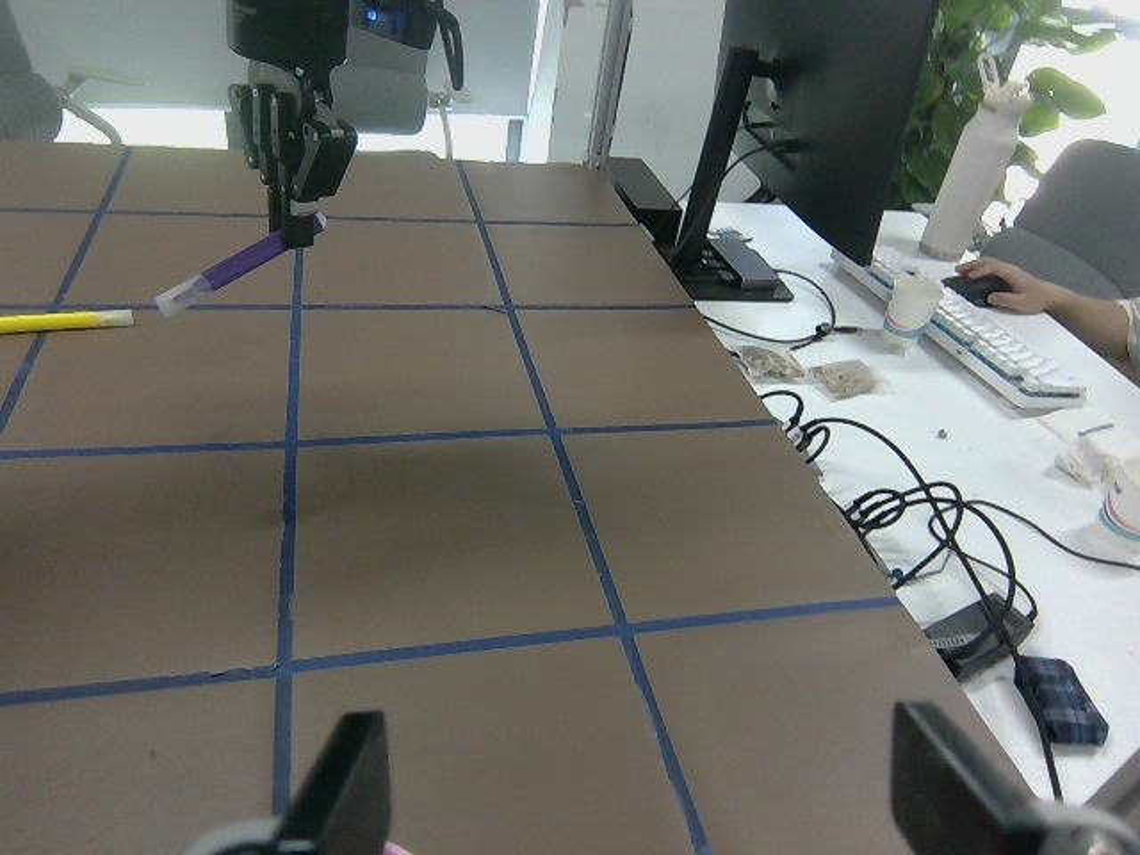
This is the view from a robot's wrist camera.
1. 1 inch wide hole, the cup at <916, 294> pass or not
No.
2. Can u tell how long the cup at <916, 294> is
About 4.0 inches.
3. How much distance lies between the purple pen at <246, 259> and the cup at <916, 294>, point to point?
About 36.3 inches.
